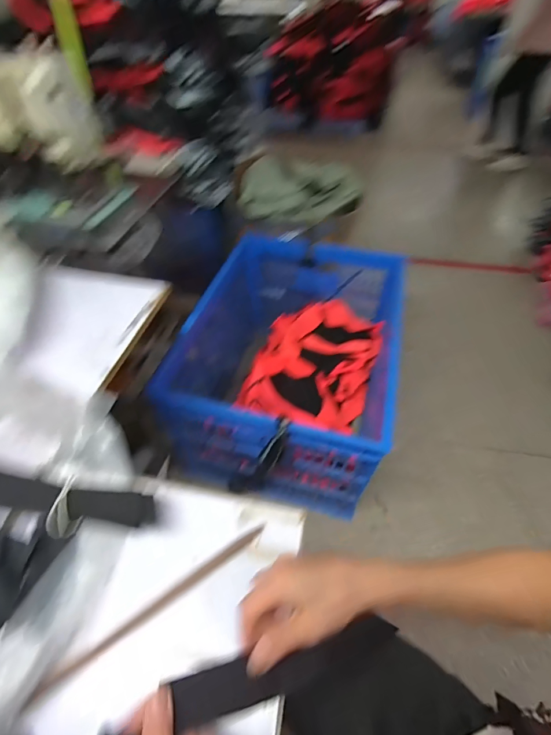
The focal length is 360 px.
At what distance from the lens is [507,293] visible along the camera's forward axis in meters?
1.880

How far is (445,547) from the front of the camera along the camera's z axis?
1.127 meters

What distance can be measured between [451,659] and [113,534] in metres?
1.032

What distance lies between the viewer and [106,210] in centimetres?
77.8

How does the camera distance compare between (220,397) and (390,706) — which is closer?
(390,706)

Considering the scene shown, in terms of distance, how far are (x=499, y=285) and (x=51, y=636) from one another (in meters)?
2.212

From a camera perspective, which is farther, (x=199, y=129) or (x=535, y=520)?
(x=199, y=129)

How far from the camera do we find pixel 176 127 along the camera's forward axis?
1334mm

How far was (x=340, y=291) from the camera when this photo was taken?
145.4 centimetres

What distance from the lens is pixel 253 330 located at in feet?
5.035

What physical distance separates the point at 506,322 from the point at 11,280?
218.8 centimetres

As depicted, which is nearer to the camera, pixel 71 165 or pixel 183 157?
pixel 71 165

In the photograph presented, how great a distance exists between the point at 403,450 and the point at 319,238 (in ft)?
2.938

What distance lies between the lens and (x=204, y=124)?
1351 millimetres

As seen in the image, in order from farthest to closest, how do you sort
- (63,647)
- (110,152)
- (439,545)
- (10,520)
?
(110,152) > (439,545) > (10,520) > (63,647)

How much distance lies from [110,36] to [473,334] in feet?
7.197

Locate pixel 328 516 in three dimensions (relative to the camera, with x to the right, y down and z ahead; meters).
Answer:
(0.172, 0.484, 1.157)

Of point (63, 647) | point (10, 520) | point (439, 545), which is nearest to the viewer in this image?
point (63, 647)

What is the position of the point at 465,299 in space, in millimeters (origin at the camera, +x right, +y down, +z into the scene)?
(1134, -406, 2127)

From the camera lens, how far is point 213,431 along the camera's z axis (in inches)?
39.32

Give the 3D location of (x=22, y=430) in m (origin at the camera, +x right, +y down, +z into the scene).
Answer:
(-0.351, 0.088, 0.495)

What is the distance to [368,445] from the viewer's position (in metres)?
0.826

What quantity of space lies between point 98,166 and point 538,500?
189.5 cm
